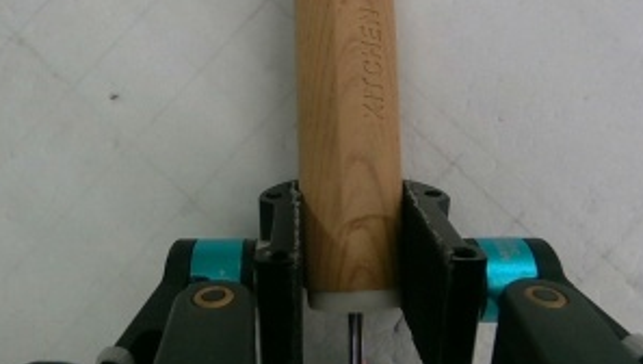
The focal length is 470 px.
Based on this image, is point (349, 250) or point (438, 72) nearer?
point (349, 250)

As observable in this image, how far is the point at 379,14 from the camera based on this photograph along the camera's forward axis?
0.288 ft

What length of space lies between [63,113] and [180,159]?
30 millimetres

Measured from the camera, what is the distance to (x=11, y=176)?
107mm

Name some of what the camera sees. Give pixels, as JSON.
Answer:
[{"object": "wooden-handled wire-mesh strainer", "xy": [349, 107]}]

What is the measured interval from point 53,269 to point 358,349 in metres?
0.072

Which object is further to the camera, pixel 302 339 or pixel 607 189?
pixel 607 189

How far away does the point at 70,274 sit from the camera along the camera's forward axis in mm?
105

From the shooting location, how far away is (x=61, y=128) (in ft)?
0.356

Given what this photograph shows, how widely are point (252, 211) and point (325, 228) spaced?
2.9 cm

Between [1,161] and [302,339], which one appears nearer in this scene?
[302,339]

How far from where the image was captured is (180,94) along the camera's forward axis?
4.32 inches

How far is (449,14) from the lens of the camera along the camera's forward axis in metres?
0.113

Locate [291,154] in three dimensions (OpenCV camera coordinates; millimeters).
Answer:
(-7, -6, 109)

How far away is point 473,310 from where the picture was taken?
0.068m

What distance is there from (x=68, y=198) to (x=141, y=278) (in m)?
0.026

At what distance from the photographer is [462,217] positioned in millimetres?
109

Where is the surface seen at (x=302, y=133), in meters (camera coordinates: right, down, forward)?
(-0.004, -0.009, 0.090)
